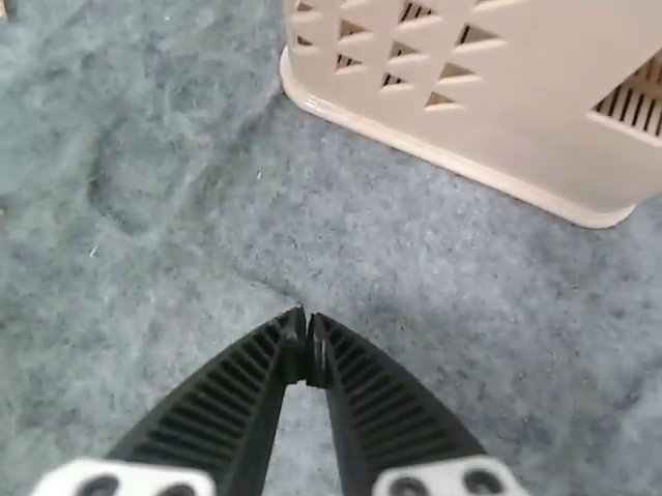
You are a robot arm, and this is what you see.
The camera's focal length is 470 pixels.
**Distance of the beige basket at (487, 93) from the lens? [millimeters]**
128 millimeters

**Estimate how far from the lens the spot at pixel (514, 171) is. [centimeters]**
16.0 centimeters

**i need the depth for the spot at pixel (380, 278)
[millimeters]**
165 millimeters

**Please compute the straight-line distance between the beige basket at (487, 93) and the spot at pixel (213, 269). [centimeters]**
10.2 centimeters

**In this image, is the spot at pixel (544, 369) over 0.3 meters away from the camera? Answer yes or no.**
No

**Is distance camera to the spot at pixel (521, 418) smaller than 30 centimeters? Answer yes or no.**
Yes

